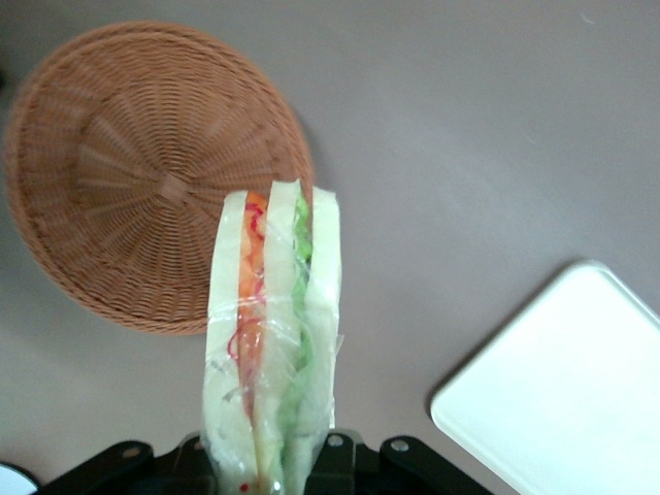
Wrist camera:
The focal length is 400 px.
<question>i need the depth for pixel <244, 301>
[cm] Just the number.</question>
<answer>14.6</answer>
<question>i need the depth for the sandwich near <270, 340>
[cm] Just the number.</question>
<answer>13.8</answer>
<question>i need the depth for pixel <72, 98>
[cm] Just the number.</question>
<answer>38.2</answer>
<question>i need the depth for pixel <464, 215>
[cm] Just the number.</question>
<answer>43.7</answer>
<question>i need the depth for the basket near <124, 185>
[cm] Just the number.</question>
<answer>41.6</answer>
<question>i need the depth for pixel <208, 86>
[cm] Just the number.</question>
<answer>39.0</answer>
